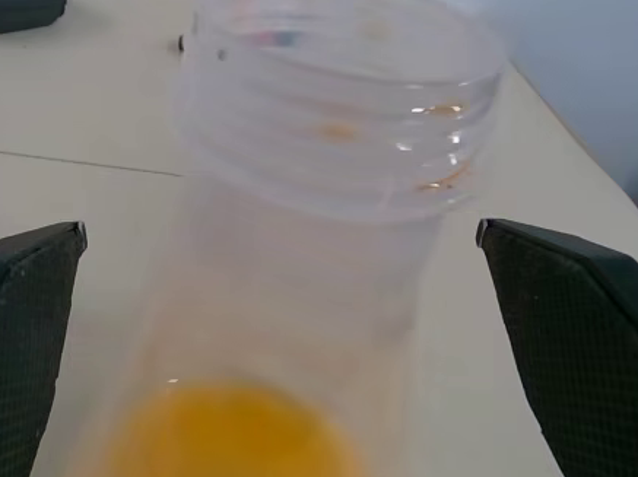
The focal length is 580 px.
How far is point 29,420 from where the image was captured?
0.235ft

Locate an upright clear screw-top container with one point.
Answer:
(336, 104)

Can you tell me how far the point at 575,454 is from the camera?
7.8cm

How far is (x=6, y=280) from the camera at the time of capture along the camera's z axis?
0.067 m

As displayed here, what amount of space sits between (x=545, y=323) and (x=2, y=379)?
7.2cm

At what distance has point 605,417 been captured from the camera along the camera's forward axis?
0.073 meters

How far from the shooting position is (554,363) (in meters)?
0.082

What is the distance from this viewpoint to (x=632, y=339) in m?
0.069

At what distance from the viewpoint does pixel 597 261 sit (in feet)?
0.258

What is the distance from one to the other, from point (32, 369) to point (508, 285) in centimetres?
7.3

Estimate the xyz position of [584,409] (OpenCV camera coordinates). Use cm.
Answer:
(3.3, 2.1, 7.6)

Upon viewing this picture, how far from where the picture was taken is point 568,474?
80 millimetres

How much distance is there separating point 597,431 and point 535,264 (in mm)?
24

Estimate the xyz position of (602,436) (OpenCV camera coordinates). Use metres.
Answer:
(0.034, 0.024, 0.073)

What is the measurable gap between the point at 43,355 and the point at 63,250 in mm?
18
